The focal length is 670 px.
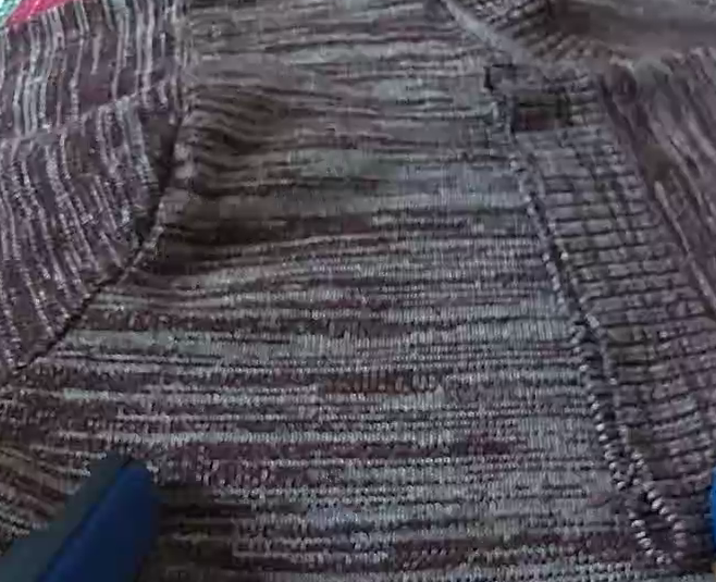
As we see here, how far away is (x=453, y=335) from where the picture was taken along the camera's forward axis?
0.128 m

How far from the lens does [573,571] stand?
0.100 metres

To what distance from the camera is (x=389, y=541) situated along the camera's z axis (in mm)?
105

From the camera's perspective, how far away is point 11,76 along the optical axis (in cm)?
18.4

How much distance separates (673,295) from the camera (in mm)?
132

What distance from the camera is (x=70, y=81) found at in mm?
179

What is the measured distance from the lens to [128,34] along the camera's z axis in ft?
0.629

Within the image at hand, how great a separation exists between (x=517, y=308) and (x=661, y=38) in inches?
4.84

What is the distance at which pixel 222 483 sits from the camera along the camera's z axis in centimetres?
11.1

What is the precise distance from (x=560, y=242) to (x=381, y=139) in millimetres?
50

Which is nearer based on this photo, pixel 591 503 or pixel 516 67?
pixel 591 503

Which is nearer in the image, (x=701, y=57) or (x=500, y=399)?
(x=500, y=399)

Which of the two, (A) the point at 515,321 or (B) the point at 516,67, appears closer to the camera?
(A) the point at 515,321

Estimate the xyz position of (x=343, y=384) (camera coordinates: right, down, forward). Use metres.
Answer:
(-0.003, 0.017, 0.123)

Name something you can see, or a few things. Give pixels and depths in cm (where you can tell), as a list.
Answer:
- brown knit cardigan [404,237]: 14.2 cm
- button band [589,291]

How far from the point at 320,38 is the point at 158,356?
0.357 feet

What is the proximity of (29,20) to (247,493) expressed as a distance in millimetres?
185

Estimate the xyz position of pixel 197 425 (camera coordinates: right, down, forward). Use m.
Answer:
(-0.029, 0.024, 0.117)
